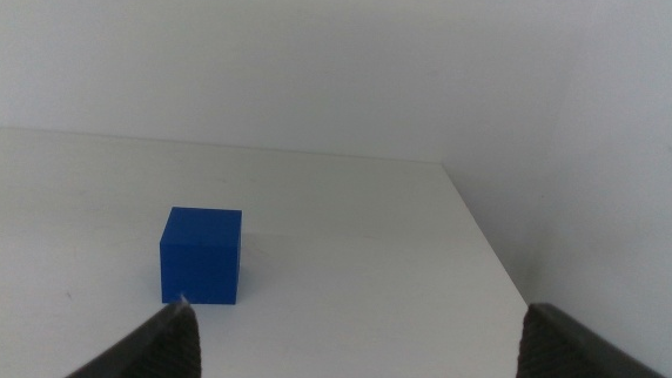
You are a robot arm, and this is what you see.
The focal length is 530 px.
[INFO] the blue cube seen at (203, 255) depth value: 36.1cm.
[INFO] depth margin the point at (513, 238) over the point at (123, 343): 62.9cm.
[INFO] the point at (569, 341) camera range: 9.6cm.
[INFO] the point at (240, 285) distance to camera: 40.4cm.
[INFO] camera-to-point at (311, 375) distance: 33.1cm.
